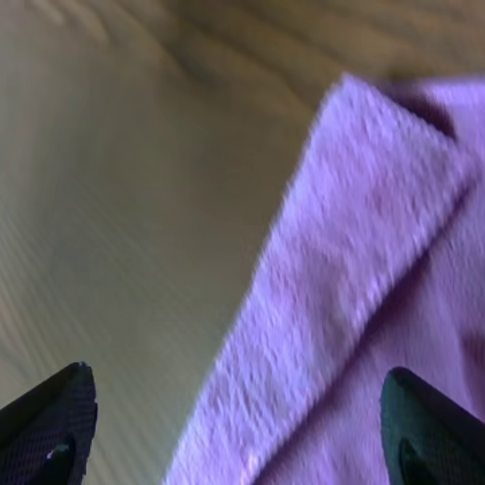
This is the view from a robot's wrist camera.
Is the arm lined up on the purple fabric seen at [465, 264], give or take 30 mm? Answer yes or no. No
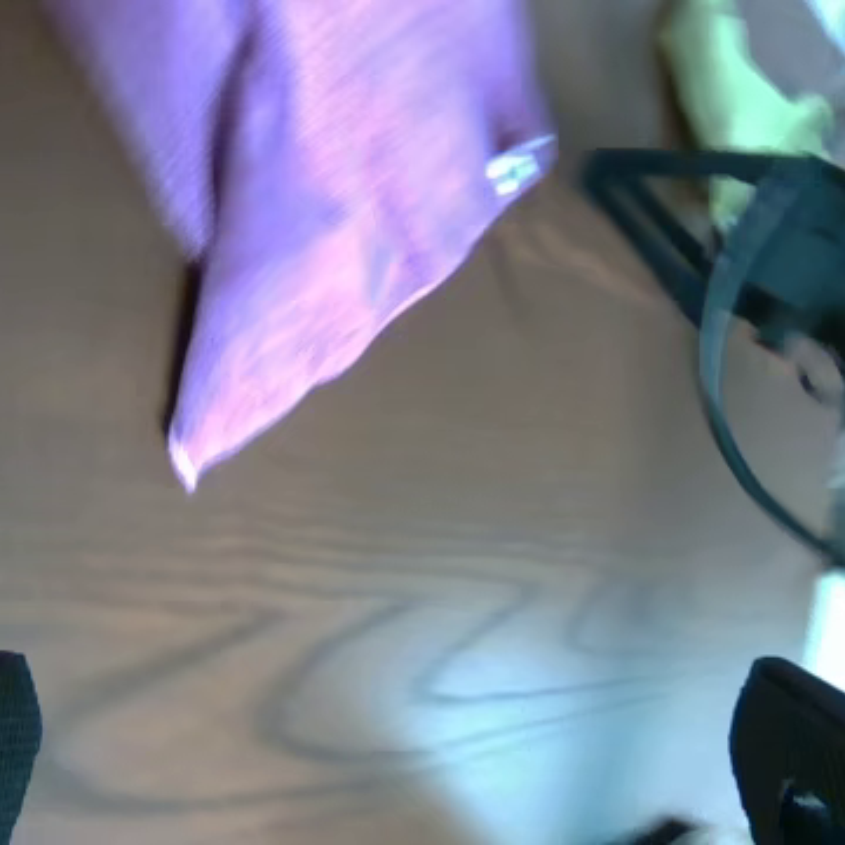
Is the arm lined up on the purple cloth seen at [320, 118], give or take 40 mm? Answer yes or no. No
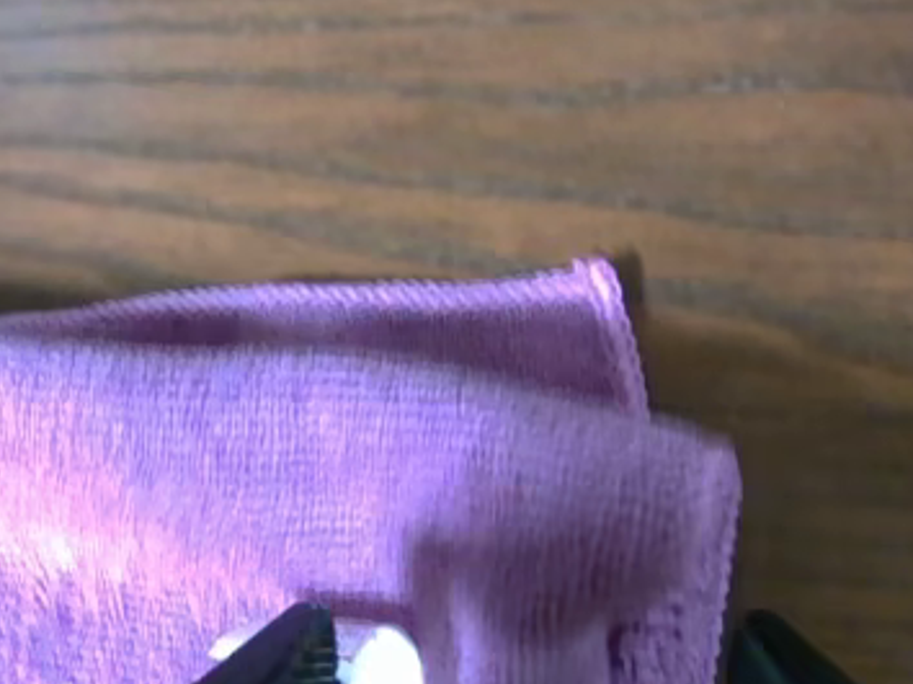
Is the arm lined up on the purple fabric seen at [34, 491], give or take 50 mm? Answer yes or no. No
